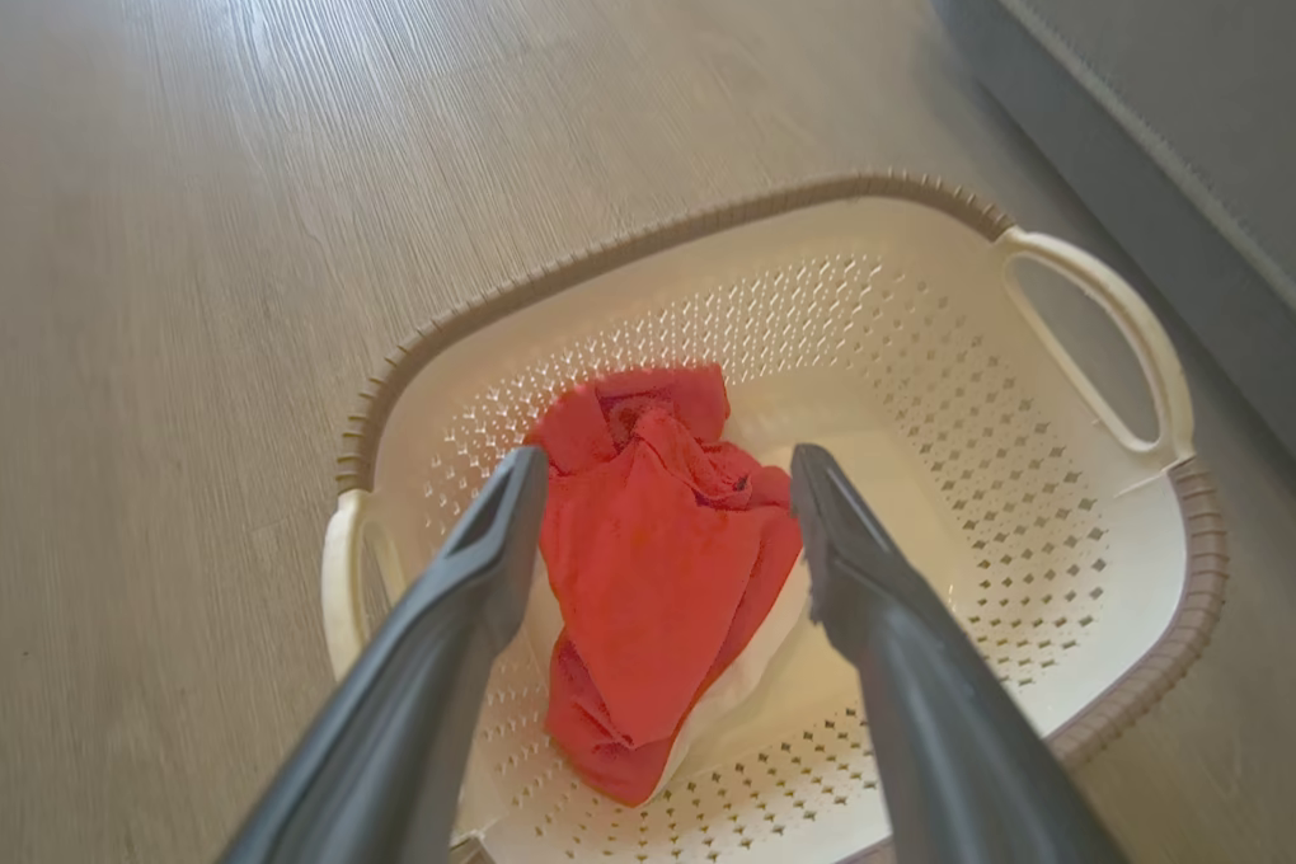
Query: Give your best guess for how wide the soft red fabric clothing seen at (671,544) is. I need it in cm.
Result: Around 11.0 cm.
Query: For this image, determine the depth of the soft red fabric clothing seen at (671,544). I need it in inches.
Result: Around 11.4 in.
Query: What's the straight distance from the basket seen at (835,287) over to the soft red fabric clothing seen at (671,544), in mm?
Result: Around 148 mm.
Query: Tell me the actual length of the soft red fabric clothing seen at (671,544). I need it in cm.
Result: Around 16.3 cm.
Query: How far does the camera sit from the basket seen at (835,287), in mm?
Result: Around 307 mm.
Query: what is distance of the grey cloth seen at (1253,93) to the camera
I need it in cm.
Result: Around 28.0 cm.
